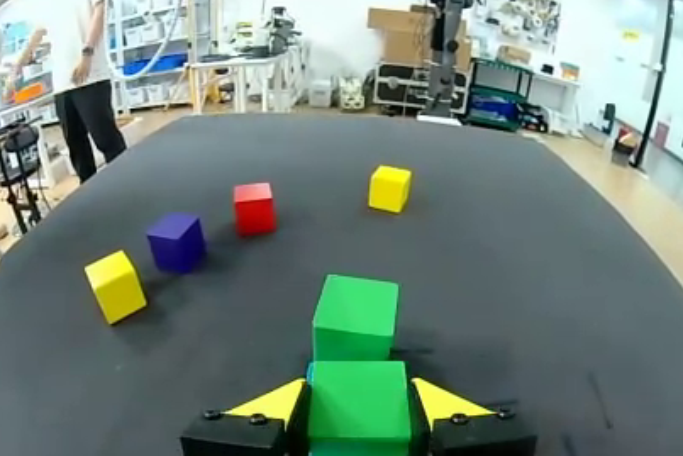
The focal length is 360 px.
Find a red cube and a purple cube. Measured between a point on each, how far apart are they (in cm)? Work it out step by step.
Red cube: pixel (253, 199), depth ≈ 26.1 cm
Purple cube: pixel (178, 244), depth ≈ 21.5 cm
Difference across the image ≈ 5.3 cm
Depth difference = 26.1 − 21.5 = 4.6 cm
Straight-line distance = √(difference across the image² + depth difference²) = √(5.3² + 4.6²) = 7.0 cm
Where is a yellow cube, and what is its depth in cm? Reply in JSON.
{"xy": [114, 278], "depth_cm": 17.2}
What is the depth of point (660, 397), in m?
0.161
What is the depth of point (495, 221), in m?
0.324
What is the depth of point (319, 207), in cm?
31.7
